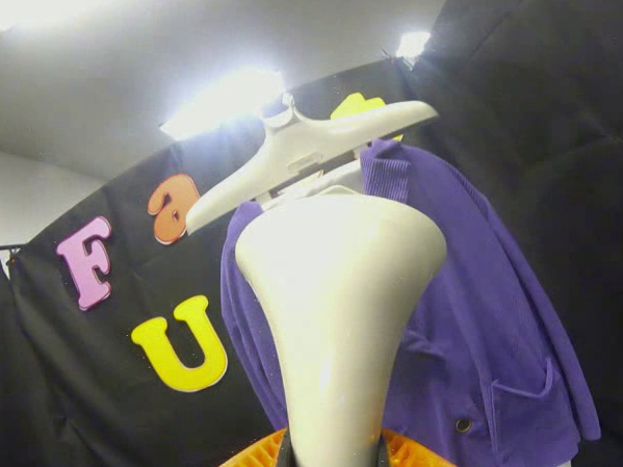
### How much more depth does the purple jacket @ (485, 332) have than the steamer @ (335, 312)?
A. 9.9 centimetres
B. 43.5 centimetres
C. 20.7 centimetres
C.

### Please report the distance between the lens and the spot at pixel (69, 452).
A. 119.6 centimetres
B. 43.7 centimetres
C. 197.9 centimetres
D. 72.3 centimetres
D.

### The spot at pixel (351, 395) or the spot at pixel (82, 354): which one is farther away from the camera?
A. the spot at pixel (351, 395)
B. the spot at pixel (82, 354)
B.

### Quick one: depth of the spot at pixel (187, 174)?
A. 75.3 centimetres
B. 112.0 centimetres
B.

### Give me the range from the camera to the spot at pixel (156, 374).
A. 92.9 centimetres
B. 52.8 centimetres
A.

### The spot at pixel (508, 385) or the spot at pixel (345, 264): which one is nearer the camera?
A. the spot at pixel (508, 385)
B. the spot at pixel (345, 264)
B.

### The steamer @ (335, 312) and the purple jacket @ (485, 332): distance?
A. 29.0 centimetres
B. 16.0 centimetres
A.

